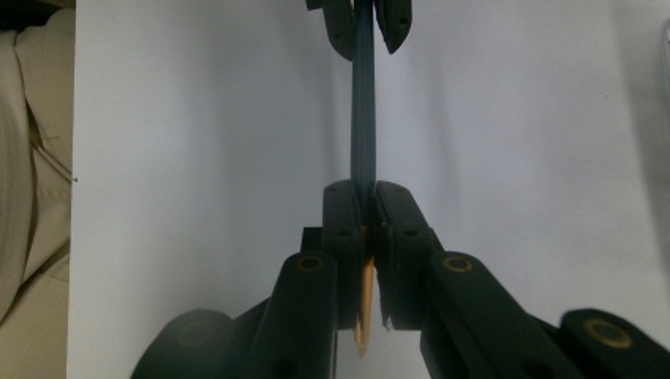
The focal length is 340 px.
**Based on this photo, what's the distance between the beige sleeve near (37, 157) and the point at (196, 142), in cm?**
19.9

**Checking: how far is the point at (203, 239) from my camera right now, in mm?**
170

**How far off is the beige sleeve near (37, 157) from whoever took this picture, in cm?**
27.6

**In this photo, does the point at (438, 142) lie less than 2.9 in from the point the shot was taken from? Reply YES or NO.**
NO

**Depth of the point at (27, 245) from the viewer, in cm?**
26.4

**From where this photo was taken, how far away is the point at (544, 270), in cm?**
15.8

